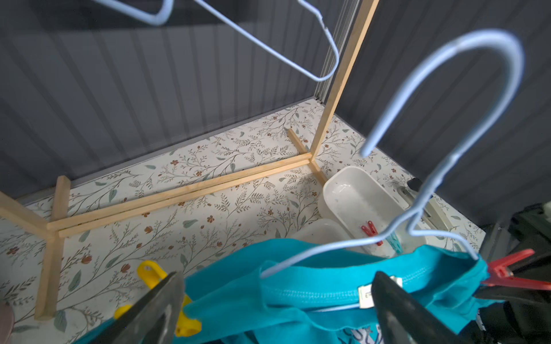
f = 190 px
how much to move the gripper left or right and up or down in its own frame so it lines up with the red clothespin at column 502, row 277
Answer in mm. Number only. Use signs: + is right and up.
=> 214, -78
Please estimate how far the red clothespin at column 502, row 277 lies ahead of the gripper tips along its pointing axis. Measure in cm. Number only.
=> 5.8
